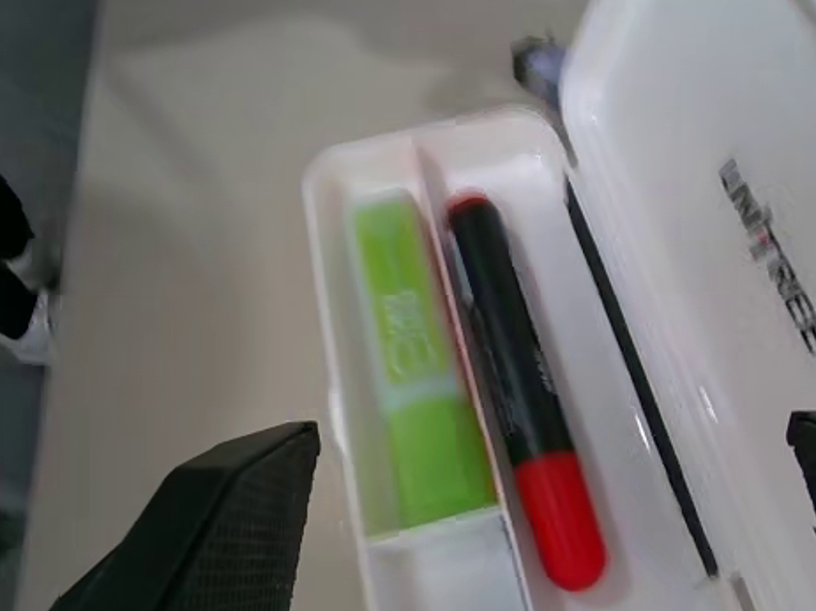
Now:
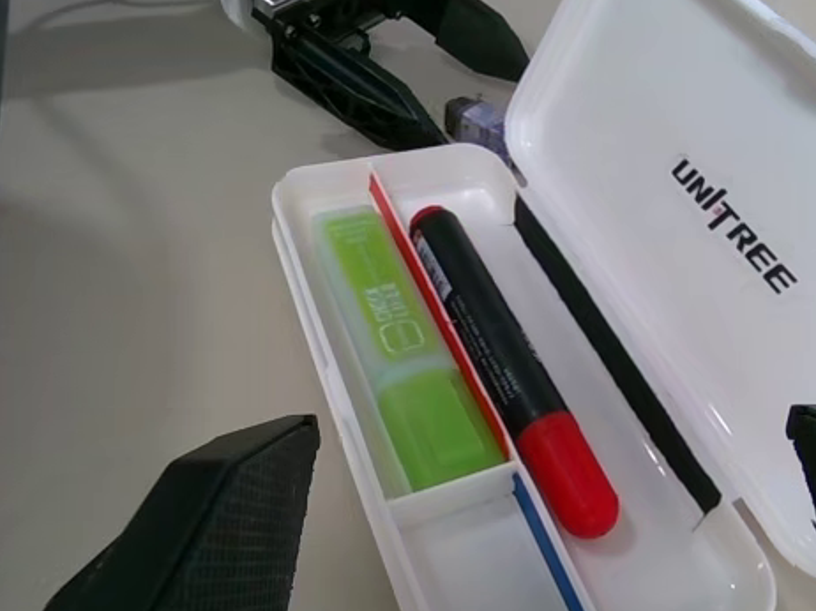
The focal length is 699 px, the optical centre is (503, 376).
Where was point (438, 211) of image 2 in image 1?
[475, 199]
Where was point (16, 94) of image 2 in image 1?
[102, 59]
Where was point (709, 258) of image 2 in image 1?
[747, 294]
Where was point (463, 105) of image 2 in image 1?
[530, 47]
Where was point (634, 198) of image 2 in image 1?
[680, 201]
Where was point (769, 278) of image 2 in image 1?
[805, 335]
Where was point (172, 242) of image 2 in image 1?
[222, 225]
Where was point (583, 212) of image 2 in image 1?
[632, 205]
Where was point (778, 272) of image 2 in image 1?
[814, 330]
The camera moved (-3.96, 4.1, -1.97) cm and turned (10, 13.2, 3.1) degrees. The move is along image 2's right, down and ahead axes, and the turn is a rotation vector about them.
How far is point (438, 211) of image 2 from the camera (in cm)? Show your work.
Match in image 1: (475, 199)
Lens distortion: small
Corrected for the turn = (475, 199) rotated by (-10, -13.2, -3.1) degrees = (306, 327)
Shift in x = 306 - 438 = -132 px
Pixels from centre = 306 - 503 = -197 px
Depth = (focal length * move right - pixels from centre * move ahead) / shift = (699 * (-3.96) - (-197) * (-1.97)) / (-132) = (-2768.04 - 388.09) / (-132) = -3156.13 / (-132) = 23.9 cm
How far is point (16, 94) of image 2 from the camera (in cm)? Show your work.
Match in image 1: (102, 59)
Lens distortion: small
Corrected for the turn = (102, 59) rotated by (-10, -13.2, -3.1) degrees = (-128, 183)
Shift in x = -128 - 16 = -144 px
Pixels from centre = -128 - 503 = -631 px
Depth = (focal length * move right - pixels from centre * move ahead) / shift = (699 * (-3.96) - (-631) * (-1.97)) / (-144) = (-2768.04 - 1243.07) / (-144) = -4011.11 / (-144) = 27.9 cm
